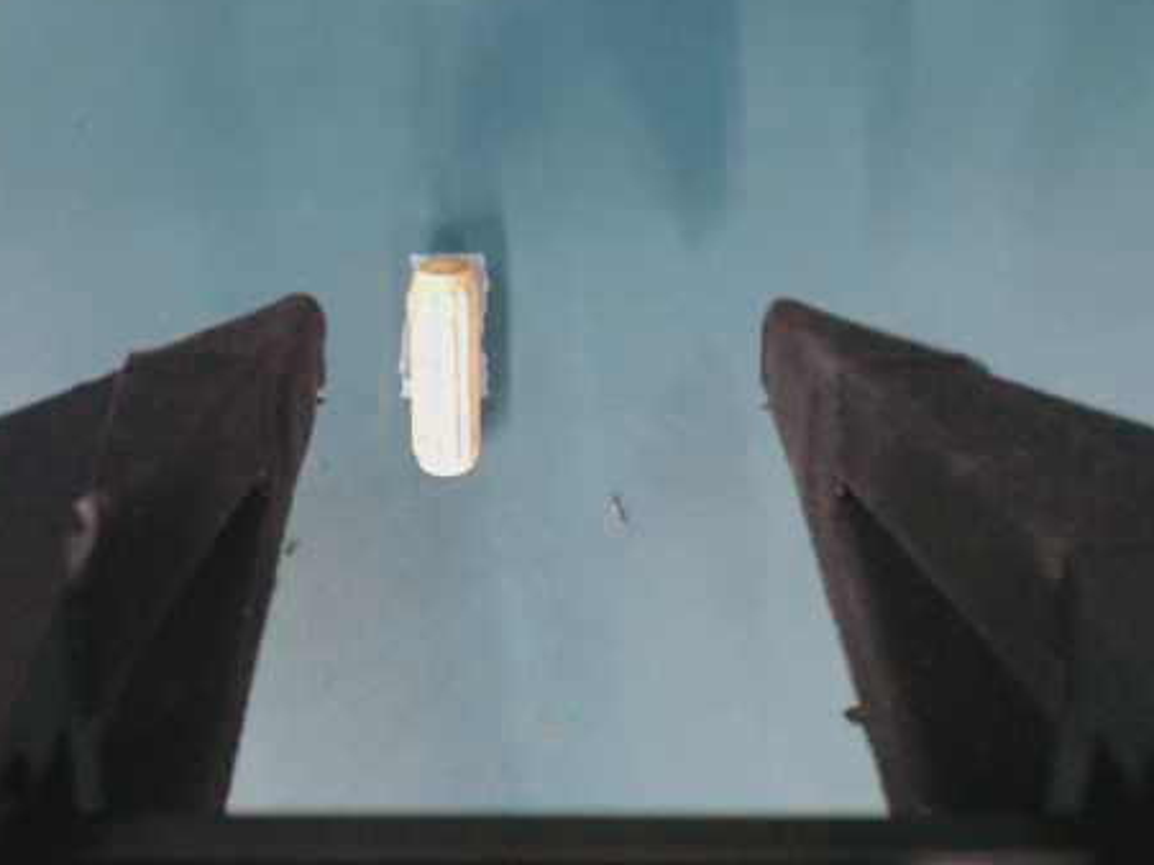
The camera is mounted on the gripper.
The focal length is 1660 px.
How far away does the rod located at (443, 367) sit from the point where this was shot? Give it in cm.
18.3 centimeters

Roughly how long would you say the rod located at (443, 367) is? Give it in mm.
25 millimeters

